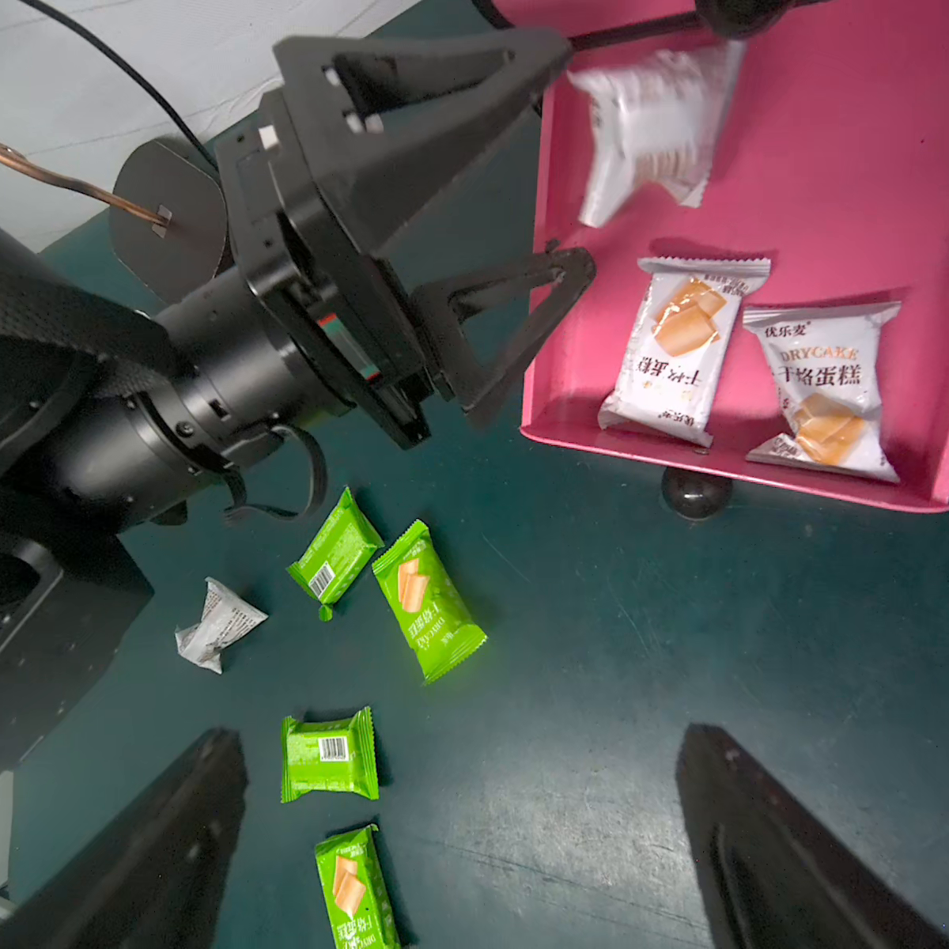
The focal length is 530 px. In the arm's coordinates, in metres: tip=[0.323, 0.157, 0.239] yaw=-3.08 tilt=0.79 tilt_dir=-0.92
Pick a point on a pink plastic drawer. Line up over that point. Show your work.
Pink plastic drawer: at (867, 164)
Going straight down, the gripper lands at: (655, 631)
Offset right in the image ≈ 0.099 m
Offset up in the image ≈ 0.180 m
Image right, in the arm's axes = (cos(yaw), sin(yaw)) = (cos(-3.08), sin(-3.08)) = (-0.998, -0.062)
Image up, in the arm's axes = (-sin(yaw), cos(yaw)) = (0.062, -0.998)
Move = offset right × image right + offset up × image up = 0.099 × (-0.998, -0.062) + 0.180 × (0.062, -0.998) = (-0.088, -0.186) m
Target = tip + move = (0.323, 0.157) + (-0.088, -0.186) = (0.235, -0.029) m
Length of the move = √((-0.088)² + (-0.186)²) = 0.206 m
Already lined up (within 0.02 m)? 0.206 ≥ 0.02, so no
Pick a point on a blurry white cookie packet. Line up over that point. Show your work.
Blurry white cookie packet: at (644, 124)
Going straight down, the gripper lands at: (655, 631)
Offset right in the image ≈ 0.024 m, ignoring height (the point only appears left of the landing spot because of the viewpoint)
Offset up in the image ≈ 0.185 m
Image right, in the arm's axes = (cos(yaw), sin(yaw)) = (cos(-3.08), sin(-3.08)) = (-0.998, -0.062)
Image up, in the arm's axes = (-sin(yaw), cos(yaw)) = (0.062, -0.998)
Move = offset right × image right + offset up × image up = 0.024 × (-0.998, -0.062) + 0.185 × (0.062, -0.998) = (-0.012, -0.186) m
Target = tip + move = (0.323, 0.157) + (-0.012, -0.186) = (0.311, -0.029) m
Length of the move = √((-0.012)² + (-0.186)²) = 0.186 m
Already lined up (within 0.02 m)? 0.186 ≥ 0.02, so no
